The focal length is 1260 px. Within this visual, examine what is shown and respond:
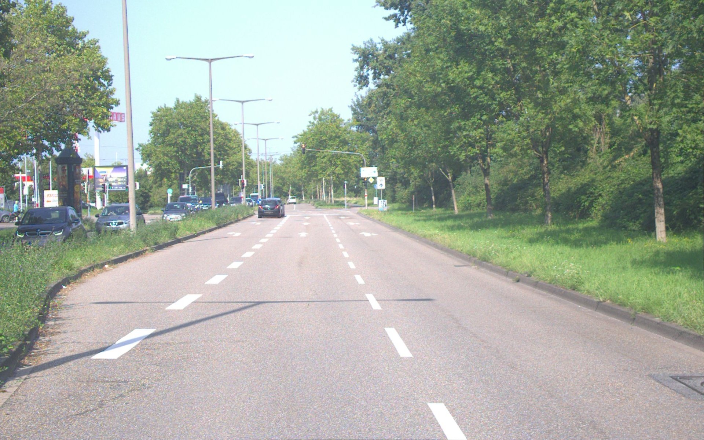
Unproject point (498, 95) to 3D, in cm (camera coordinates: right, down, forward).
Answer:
(506, -404, 4264)

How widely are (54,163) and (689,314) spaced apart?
196 ft

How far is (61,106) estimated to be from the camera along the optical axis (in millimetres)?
67535

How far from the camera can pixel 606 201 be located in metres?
48.0

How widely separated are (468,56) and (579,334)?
30.7 metres

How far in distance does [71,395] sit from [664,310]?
8.10m

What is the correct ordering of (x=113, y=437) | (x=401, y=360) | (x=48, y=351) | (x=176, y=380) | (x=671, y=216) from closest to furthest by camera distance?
1. (x=113, y=437)
2. (x=176, y=380)
3. (x=401, y=360)
4. (x=48, y=351)
5. (x=671, y=216)

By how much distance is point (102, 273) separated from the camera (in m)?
26.7

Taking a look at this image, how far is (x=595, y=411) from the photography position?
9261 millimetres

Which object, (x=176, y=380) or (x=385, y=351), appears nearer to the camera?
(x=176, y=380)

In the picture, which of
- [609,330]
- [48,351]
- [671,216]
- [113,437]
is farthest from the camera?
[671,216]

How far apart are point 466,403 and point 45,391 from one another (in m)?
3.41

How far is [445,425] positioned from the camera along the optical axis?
28.6 feet

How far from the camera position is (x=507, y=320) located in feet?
54.7

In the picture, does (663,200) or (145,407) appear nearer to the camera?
(145,407)

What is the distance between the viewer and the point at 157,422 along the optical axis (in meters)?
8.81

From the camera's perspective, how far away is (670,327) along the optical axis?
14429 mm

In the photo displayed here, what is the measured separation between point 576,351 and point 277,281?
12.8 meters

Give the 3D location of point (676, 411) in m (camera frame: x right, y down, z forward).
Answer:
(2.43, 1.45, 9.32)

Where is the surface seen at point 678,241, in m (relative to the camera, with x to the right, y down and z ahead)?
(7.93, 0.61, 30.29)

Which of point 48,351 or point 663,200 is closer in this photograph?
point 48,351

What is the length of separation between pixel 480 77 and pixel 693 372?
3308 centimetres

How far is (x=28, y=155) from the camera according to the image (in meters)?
72.6
